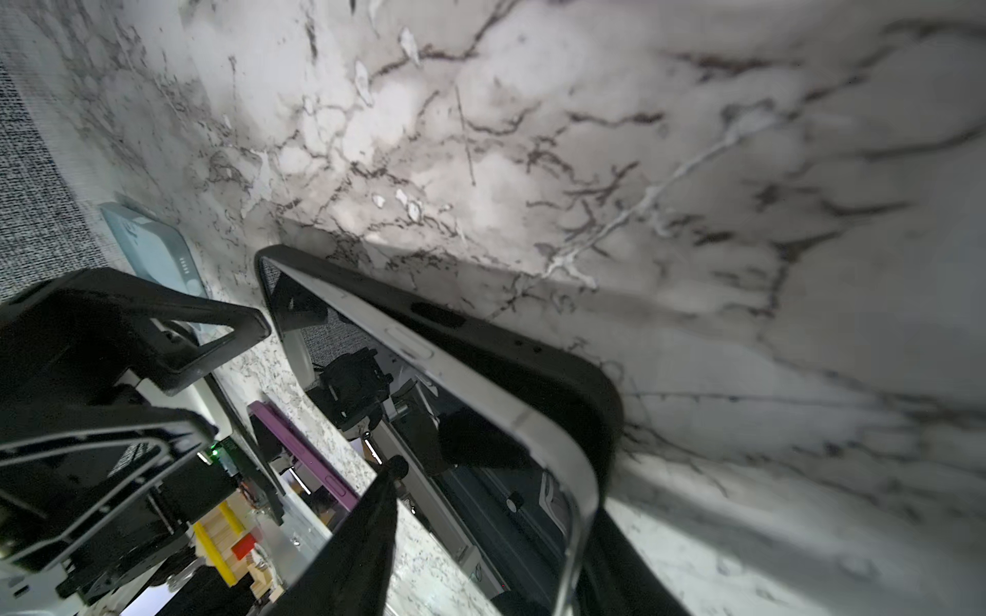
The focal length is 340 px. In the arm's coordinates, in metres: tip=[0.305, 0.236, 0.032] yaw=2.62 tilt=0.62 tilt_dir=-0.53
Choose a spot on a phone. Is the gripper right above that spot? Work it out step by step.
Phone: at (480, 482)
Spot straight below the gripper: (489, 473)
Error right in the picture: about -0.002 m
Error up in the picture: about -0.005 m
Picture right, in the arm's axes = (cos(yaw), sin(yaw)) = (cos(2.62), sin(2.62)) = (-0.867, 0.498)
Picture up, in the arm's axes = (-sin(yaw), cos(yaw)) = (-0.498, -0.867)
Move = error right * picture right + error up * picture up = -0.002 * (-0.867, 0.498) + (-0.005) * (-0.498, -0.867) = (0.004, 0.003) m
Target = tip + move = (0.305, 0.236) + (0.004, 0.003) = (0.309, 0.239) m
Distance to move = sqrt(0.004^2 + 0.003^2) = 0.005 m
Lined up (within 0.02 m)? 0.005 < 0.02, so yes
